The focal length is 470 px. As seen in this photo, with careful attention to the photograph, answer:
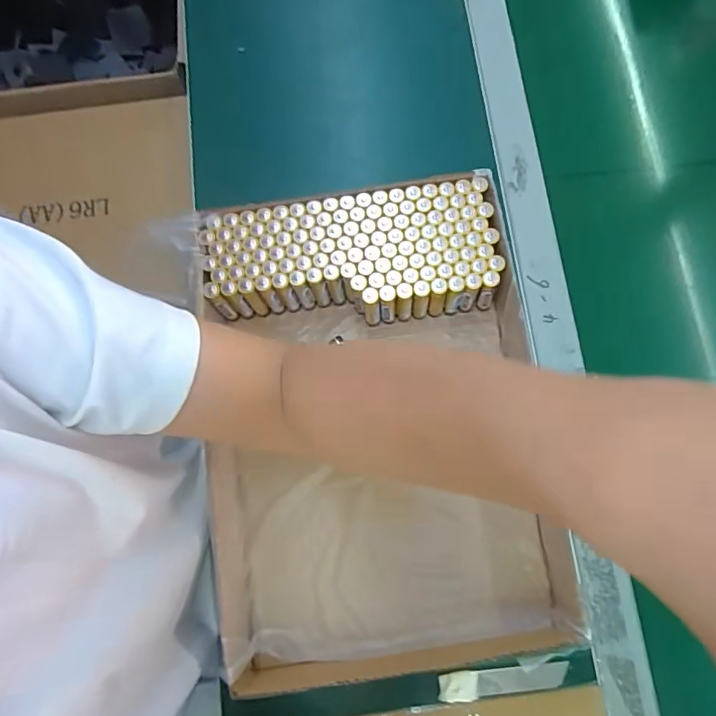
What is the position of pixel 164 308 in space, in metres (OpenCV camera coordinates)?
(-0.105, -0.023, 0.276)

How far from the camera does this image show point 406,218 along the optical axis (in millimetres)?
412

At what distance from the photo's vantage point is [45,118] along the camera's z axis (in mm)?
616

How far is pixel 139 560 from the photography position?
0.279 m

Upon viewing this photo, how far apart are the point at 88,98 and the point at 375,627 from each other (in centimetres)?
64.5

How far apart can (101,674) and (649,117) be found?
3.783ft

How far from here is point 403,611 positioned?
0.342m

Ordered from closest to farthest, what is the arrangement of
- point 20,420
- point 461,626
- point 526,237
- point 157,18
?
point 20,420
point 461,626
point 526,237
point 157,18

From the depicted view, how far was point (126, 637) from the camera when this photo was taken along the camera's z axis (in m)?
0.253

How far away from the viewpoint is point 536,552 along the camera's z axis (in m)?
0.347

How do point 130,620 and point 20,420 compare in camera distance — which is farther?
point 130,620

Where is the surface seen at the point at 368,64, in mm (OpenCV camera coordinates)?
(17, -299, 550)

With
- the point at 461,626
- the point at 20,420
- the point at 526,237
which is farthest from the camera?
the point at 526,237

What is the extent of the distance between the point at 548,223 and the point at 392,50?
259 mm

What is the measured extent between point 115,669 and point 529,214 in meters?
0.480

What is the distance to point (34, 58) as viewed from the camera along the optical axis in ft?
2.304

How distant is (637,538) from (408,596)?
300mm

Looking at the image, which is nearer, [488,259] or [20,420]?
[20,420]

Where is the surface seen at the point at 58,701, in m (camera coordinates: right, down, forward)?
(-0.137, 0.160, 0.202)

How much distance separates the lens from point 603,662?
31.9cm

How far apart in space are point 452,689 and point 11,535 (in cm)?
30.9

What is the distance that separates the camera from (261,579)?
1.195 ft

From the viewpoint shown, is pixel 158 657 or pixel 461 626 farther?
pixel 461 626
